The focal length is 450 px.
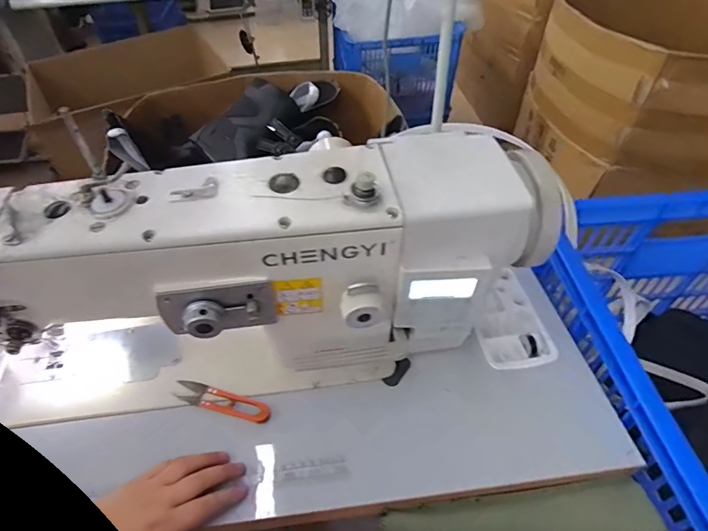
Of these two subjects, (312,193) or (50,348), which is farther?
(50,348)

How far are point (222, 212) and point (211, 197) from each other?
0.021 m

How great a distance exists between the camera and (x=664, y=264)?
2.418 feet

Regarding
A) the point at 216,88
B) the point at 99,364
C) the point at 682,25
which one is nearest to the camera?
the point at 99,364

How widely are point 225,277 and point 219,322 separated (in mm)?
45

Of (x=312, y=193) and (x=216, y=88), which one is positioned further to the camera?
(x=216, y=88)

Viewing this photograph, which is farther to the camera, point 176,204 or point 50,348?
point 50,348

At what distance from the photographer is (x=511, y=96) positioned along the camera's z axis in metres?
2.040

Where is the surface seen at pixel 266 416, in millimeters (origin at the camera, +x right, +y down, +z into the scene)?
(-94, 160, 472)

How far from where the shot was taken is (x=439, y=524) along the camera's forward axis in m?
0.441

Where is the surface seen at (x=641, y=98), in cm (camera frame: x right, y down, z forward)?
(73.3, -42.9, 123.3)

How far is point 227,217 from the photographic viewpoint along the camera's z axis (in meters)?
0.361

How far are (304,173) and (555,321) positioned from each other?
370 millimetres

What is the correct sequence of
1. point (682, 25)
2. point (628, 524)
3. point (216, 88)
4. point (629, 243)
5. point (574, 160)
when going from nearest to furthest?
point (628, 524), point (629, 243), point (216, 88), point (574, 160), point (682, 25)

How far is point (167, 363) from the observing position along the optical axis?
0.521m

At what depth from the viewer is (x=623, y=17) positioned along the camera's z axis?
1732 millimetres

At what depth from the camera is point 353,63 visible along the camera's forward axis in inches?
60.25

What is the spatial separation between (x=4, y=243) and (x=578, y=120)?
1.521 m

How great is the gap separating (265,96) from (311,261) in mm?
815

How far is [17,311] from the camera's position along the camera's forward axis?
39.5cm

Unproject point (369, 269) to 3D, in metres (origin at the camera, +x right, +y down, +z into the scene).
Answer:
(0.013, 0.004, 0.402)

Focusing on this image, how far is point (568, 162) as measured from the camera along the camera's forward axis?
5.011 ft

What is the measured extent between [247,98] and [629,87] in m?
0.992
